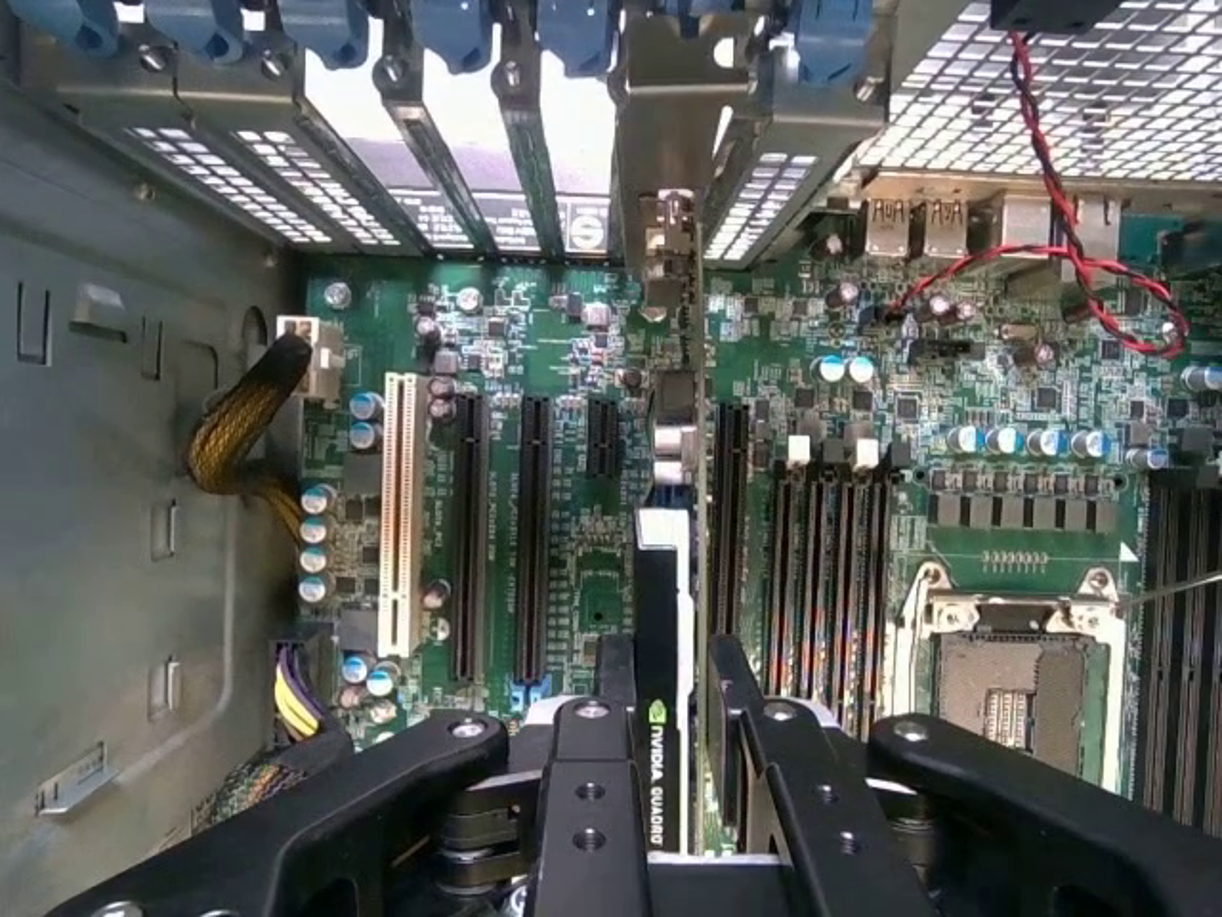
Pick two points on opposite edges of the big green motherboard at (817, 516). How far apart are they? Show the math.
Actual span: about 26.5 cm
Opposite edges: (329, 491), (1145, 533)
Span in the image = sqrt((1145 - 329)^2 + (533 - 491)^2) = 817 px
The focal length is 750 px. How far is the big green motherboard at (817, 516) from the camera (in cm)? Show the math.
Depth = focal length * actual span / span in the image = 750 * 26.5 / 817 = 24.3 cm
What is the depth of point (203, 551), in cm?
19.7
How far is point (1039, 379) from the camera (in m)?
0.24
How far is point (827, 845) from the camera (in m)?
0.08
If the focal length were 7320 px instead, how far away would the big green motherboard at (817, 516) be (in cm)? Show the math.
Depth = focal length * actual span / span in the image = 7320 * 26.5 / 817 = 237.4 cm
